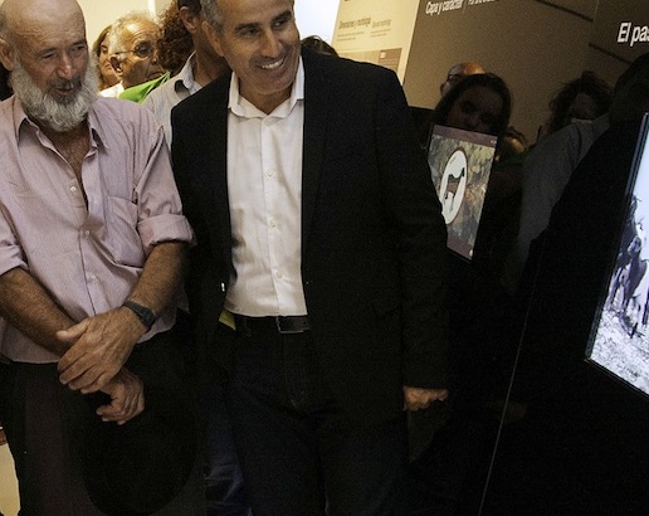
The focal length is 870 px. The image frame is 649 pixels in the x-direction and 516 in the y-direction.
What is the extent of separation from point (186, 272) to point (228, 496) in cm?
96

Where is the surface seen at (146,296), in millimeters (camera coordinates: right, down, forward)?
(-422, 93, 2104)

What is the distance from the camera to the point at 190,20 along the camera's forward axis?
3.09 meters

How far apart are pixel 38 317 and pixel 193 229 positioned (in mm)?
438

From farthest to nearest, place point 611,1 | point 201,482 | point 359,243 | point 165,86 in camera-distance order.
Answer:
point 165,86
point 201,482
point 359,243
point 611,1

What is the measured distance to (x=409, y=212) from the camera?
1978mm

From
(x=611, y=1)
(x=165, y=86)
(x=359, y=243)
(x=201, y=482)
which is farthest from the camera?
(x=165, y=86)

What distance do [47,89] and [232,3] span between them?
0.48m

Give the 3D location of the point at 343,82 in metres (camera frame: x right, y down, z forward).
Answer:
(0.05, -0.40, 2.04)

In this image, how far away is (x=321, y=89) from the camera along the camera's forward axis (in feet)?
6.67

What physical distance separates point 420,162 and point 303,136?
0.90 ft

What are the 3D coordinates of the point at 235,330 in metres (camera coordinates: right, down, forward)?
(-0.22, 0.18, 2.18)

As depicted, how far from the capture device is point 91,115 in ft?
7.03

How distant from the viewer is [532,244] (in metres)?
1.95

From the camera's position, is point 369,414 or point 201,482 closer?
point 369,414

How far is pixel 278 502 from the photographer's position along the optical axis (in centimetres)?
223

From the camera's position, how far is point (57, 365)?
2.18m

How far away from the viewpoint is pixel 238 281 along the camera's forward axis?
2.12 m

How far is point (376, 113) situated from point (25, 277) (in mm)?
888

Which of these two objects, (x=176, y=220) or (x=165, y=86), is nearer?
(x=176, y=220)

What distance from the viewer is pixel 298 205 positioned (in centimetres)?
205

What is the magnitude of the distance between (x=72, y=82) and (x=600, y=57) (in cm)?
119

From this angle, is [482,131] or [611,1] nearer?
[611,1]
